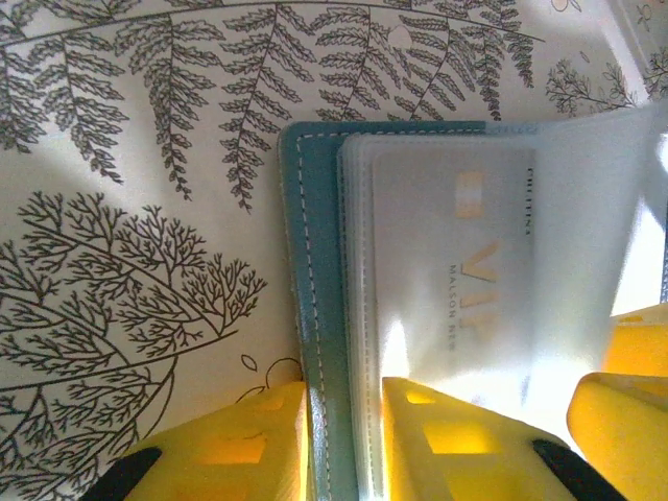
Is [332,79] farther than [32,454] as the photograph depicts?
Yes

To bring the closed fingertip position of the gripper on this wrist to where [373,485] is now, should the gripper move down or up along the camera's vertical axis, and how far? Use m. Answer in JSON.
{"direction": "down", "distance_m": 0.025}

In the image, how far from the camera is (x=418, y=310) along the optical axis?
0.103 meters

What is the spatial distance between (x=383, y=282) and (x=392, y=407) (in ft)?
0.098

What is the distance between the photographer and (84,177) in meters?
0.074

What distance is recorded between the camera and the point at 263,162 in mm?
90

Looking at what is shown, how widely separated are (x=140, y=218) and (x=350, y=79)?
58 millimetres

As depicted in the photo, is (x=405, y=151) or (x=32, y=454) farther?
(x=405, y=151)

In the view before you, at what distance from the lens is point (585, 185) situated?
0.447 feet

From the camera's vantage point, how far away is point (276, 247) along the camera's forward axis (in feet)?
0.302

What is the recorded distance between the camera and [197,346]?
85 mm

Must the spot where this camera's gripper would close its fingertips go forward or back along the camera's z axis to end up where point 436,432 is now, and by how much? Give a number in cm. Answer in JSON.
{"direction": "back", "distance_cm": 2.4}

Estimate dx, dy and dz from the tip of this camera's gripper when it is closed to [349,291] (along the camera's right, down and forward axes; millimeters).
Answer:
(1, -25, 2)

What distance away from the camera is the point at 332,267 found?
0.094m

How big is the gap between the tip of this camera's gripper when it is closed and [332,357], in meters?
0.010

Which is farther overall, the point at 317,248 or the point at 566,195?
the point at 566,195

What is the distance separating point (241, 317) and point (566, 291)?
4.20 inches

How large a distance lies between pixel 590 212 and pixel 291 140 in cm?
10.9

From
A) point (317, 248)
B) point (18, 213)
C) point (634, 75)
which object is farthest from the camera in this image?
point (634, 75)

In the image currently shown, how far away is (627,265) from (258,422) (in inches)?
5.91

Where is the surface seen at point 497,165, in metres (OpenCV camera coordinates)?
(0.045, -0.024, 0.113)

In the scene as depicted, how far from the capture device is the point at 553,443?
63mm

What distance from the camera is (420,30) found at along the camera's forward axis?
0.350 feet

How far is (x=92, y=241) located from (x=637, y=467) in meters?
0.110

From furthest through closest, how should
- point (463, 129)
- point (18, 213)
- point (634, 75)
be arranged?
1. point (634, 75)
2. point (463, 129)
3. point (18, 213)

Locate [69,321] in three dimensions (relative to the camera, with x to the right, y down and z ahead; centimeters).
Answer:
(-5.0, 1.3, 7.5)

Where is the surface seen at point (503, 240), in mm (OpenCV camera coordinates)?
(48, -3, 117)
